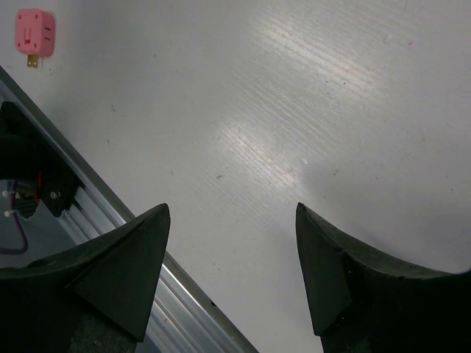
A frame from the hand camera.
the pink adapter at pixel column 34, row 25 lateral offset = left 26.8cm
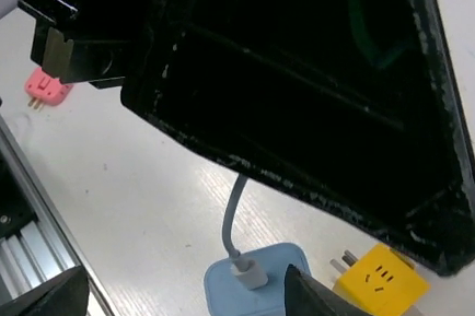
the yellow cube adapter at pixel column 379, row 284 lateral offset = right 16.4cm
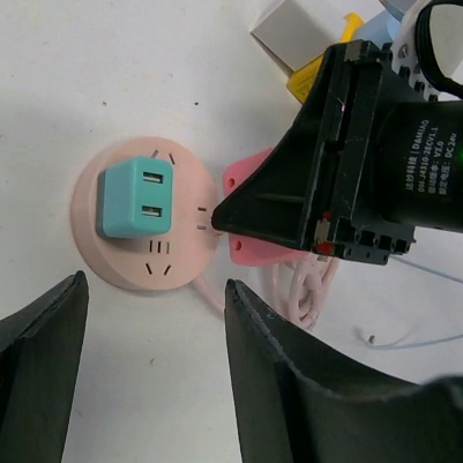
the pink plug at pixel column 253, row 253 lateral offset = right 5.2cm
